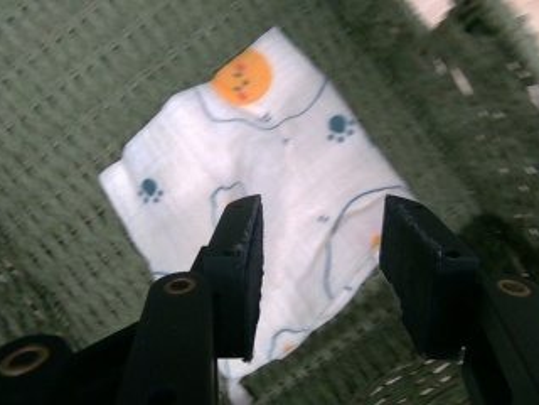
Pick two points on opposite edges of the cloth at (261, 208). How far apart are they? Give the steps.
Real span ≈ 14.8 cm
Edge pixels: (179, 95), (337, 312)
Apparent span = √((337 − 179)² + (312 − 95)²) = 268 px
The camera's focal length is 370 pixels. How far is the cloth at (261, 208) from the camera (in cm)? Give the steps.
Depth = focal length × real span / apparent span = 370 × 14.8 / 268 = 20.4 cm
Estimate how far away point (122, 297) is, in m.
0.231
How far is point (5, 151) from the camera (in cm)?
22.8
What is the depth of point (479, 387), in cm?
6.8
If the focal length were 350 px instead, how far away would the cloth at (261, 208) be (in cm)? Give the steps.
Depth = focal length × real span / apparent span = 350 × 14.8 / 268 = 19.3 cm
